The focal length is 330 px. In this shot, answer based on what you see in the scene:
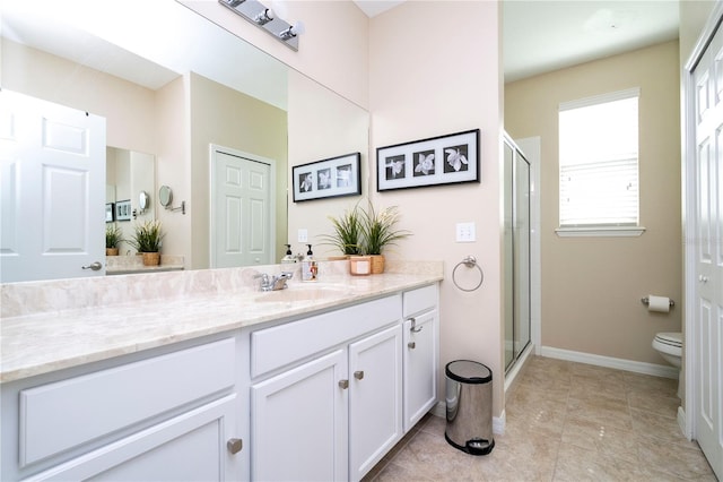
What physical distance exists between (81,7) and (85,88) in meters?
0.28

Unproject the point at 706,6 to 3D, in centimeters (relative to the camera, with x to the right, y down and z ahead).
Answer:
(159, -108, 151)

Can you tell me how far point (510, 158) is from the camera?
7.64 ft

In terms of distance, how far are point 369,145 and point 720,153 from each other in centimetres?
179

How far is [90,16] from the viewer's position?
1.10 m

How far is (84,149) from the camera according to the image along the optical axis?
3.49ft

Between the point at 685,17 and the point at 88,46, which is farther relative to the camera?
the point at 685,17

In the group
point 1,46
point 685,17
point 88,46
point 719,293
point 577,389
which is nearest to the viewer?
point 1,46

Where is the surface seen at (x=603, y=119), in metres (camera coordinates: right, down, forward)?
(2.15, -1.08, 2.91)

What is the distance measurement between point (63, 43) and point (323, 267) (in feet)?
4.83

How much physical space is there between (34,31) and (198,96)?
19.7 inches

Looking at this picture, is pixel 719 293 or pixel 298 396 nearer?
pixel 298 396

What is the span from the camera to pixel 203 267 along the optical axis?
138 cm

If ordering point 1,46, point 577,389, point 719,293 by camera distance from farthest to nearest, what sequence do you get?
point 577,389 → point 719,293 → point 1,46

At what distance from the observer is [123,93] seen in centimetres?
115

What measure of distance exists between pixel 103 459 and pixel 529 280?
127 inches

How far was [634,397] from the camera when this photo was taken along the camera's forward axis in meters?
2.27

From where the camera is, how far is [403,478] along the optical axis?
1504 millimetres

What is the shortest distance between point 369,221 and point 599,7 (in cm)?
220

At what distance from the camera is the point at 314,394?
3.67 ft

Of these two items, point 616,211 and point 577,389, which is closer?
point 577,389

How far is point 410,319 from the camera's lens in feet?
5.57

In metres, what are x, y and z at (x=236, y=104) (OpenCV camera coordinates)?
(-0.59, -0.64, 1.55)
